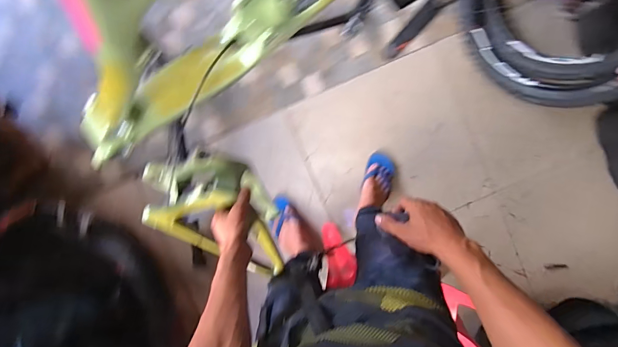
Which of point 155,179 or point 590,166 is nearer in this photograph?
point 155,179

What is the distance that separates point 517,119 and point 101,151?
4.454 ft

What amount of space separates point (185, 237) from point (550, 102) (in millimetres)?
1186

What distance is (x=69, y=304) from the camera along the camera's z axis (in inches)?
38.46

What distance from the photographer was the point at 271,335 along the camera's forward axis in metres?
0.59

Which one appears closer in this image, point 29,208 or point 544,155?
point 29,208

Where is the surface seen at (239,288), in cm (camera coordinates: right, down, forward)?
(-10.8, 17.7, 56.5)

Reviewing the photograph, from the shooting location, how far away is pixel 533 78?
125.0 cm

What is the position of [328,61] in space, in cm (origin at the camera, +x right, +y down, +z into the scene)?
(6.8, -39.6, 134.8)

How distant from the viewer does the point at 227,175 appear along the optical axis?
715 mm

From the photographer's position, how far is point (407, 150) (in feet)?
4.57

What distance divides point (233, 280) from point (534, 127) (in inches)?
51.51

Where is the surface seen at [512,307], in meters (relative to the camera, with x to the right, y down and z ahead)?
(0.241, 0.159, 0.445)

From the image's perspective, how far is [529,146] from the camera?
1.42m

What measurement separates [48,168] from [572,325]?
195.3 centimetres

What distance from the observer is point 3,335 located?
2.720 ft

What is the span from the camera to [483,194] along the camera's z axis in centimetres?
140.7

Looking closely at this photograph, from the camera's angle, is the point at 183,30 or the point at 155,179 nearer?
the point at 155,179

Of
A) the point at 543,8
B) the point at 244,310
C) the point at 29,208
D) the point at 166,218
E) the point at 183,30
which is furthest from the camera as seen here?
the point at 183,30

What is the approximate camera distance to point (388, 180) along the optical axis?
133.5cm

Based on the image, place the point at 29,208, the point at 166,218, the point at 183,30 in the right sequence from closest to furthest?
the point at 166,218 < the point at 29,208 < the point at 183,30

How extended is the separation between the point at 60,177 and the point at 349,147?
1.03 m

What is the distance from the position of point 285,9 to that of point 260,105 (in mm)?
788
